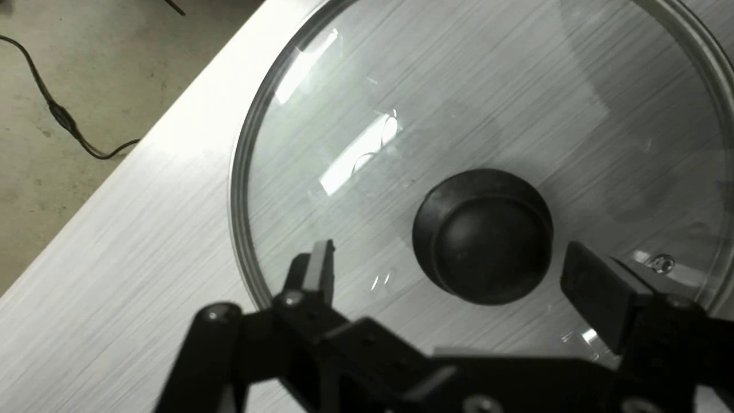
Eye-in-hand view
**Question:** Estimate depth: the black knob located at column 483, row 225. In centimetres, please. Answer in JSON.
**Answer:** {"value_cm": 16.4}

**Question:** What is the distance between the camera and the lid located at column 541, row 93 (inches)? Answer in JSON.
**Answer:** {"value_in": 7.8}

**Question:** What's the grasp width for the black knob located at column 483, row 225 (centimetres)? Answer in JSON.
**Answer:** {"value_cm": 5.6}

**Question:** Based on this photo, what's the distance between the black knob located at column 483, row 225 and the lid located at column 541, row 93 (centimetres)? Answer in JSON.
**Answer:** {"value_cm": 8.0}

